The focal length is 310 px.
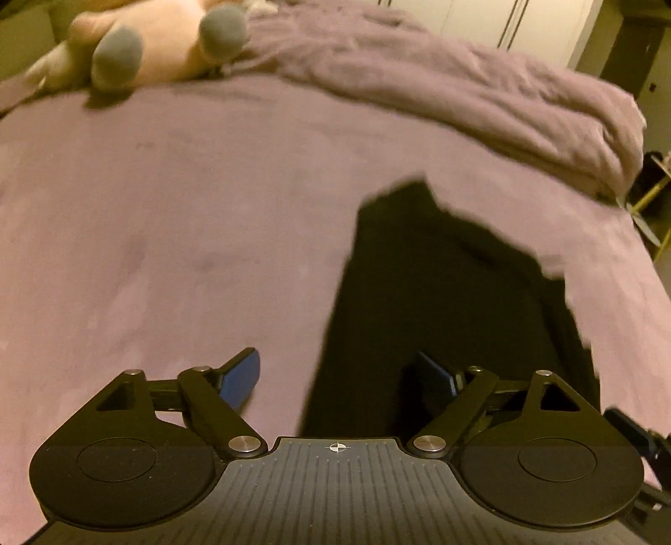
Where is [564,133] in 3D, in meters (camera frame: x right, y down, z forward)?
(0.448, -0.281, 0.447)

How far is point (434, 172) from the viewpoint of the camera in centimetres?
38.2

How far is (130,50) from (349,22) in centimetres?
46.3

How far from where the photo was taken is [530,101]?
47.6 cm

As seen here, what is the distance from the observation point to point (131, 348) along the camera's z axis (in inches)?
6.71

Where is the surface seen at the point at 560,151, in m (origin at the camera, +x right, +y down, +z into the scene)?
(0.437, -0.244, 0.461)

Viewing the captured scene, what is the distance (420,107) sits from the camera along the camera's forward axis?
1.601 ft

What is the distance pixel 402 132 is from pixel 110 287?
1.445ft

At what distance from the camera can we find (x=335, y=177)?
330 millimetres

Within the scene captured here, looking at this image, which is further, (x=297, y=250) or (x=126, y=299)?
(x=297, y=250)

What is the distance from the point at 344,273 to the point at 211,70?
1.809 feet

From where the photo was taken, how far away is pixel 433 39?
1.742ft

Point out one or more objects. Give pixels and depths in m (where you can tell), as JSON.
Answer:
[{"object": "black garment", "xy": [440, 293]}, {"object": "purple bed sheet", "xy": [167, 209], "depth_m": 0.257}]

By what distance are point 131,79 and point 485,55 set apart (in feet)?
2.373

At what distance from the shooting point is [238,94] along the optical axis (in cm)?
43.6

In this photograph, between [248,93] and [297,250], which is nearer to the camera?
[297,250]

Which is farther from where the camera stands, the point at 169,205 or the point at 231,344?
the point at 169,205

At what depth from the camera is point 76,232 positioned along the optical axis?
21.7cm
